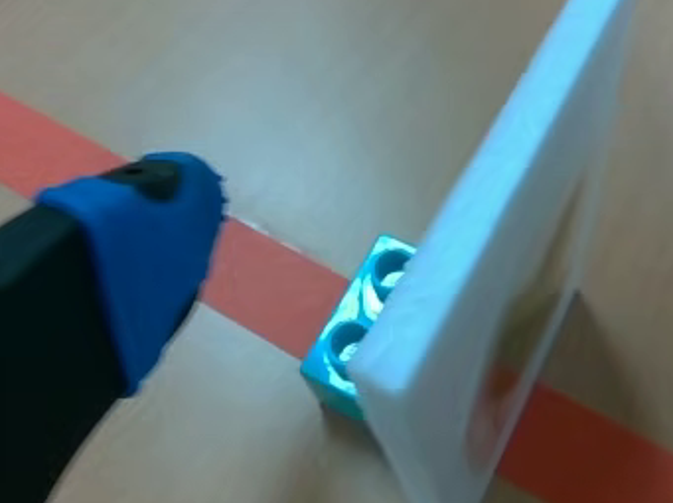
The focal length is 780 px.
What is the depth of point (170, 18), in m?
0.204
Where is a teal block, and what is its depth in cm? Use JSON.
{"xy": [322, 367], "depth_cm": 13.9}
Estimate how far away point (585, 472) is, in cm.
14.5
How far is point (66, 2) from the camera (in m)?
0.208
